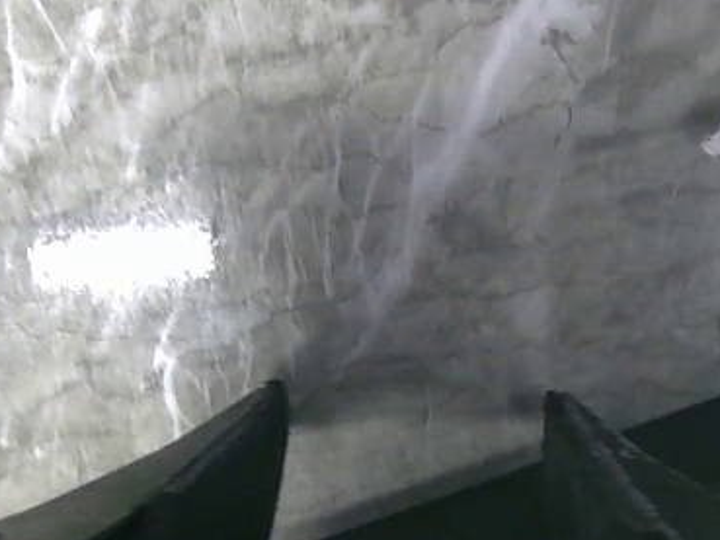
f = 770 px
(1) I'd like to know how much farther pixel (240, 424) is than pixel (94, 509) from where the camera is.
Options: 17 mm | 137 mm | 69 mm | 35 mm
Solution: 35 mm
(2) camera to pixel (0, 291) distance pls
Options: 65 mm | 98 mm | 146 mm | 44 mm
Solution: 146 mm
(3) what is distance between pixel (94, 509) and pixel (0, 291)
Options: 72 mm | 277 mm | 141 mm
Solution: 72 mm
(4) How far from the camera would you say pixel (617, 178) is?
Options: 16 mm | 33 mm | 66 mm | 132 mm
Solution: 132 mm
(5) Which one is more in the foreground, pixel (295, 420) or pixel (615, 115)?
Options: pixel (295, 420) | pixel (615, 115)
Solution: pixel (615, 115)
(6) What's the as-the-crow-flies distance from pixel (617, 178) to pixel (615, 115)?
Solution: 11 mm
